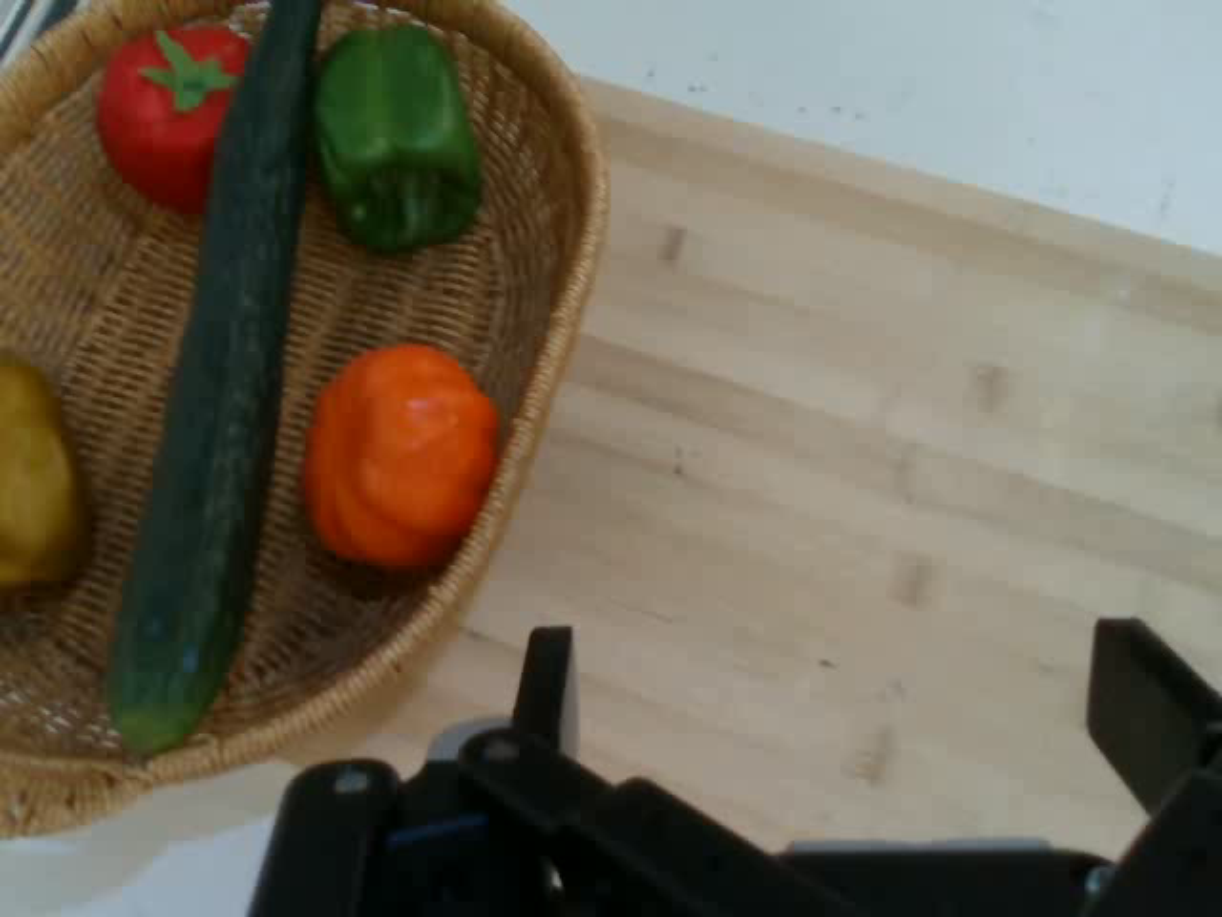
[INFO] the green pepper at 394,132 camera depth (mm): 466
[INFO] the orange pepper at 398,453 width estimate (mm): 73
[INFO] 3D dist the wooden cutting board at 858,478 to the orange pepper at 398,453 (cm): 19.8
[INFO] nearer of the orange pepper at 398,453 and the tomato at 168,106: orange pepper
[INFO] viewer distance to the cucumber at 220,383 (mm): 411
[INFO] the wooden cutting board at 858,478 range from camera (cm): 48.7
